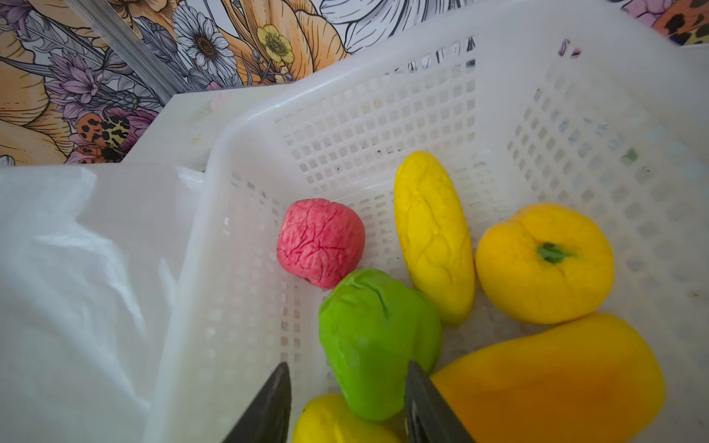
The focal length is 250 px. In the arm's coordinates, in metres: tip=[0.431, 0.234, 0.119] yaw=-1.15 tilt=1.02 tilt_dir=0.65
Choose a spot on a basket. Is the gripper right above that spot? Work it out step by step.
Basket: pixel (234, 153)
Spot straight below the gripper: (371, 378)
Gap right in the image ≈ -0.100 m
Gap up in the image ≈ 0.153 m
Image right, in the arm's axes = (cos(yaw), sin(yaw)) = (cos(-1.15), sin(-1.15)) = (0.408, -0.913)
Image up, in the arm's axes = (-sin(yaw), cos(yaw)) = (0.913, 0.408)
Move = gap right · image right + gap up · image up = -0.100 · (0.408, -0.913) + 0.153 · (0.913, 0.408) = (0.099, 0.154) m
New position = tip + move = (0.431, 0.234) + (0.099, 0.154) = (0.530, 0.388) m
Distance to move = √(0.099² + 0.154²) = 0.183 m
Lined up (within 0.02 m)? 0.183 ≥ 0.02, so no
